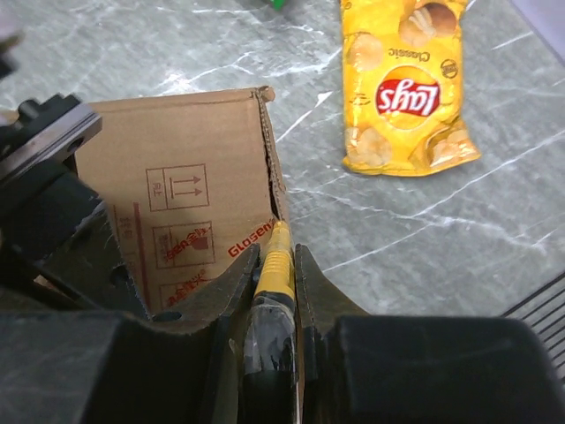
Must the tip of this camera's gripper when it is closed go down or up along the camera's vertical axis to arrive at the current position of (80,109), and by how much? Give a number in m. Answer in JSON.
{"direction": "up", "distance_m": 0.047}

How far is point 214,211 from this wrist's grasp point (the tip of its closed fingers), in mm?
57

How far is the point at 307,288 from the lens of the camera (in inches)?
3.76

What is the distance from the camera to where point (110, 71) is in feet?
1.41

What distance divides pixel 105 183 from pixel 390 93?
0.35 metres

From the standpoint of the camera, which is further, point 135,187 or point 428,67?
point 428,67

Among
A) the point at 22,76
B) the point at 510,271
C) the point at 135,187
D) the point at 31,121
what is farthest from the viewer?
the point at 510,271

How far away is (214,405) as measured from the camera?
0.217 ft

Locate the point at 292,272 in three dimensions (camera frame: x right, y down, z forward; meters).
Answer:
(0.001, 0.020, 0.113)

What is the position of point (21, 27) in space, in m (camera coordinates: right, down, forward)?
(-0.327, -0.223, 0.421)

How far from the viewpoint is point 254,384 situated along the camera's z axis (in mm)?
79

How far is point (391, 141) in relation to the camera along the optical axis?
0.43 metres

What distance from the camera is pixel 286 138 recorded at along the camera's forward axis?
44.6 centimetres

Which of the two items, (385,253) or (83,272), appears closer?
(83,272)

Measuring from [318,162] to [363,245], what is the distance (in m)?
0.12

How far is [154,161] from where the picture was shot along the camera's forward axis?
0.19 m

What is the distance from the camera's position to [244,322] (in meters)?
0.09

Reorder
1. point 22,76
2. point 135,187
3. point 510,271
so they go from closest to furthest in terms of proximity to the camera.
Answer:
point 135,187 < point 22,76 < point 510,271

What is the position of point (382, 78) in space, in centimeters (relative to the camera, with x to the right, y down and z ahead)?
(11.4, -16.1, 42.3)

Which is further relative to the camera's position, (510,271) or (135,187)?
(510,271)

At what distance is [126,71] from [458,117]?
16.68 inches

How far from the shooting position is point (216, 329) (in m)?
0.06

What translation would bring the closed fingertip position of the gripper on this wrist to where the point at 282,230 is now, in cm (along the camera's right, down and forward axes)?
(0.2, -0.9, 2.0)

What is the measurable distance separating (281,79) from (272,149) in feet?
0.93

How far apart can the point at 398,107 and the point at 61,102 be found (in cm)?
40.0

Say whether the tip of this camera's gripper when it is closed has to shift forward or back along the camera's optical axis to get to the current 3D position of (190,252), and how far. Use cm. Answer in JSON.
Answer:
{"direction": "forward", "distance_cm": 4.0}

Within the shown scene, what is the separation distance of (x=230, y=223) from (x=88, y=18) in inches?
15.92
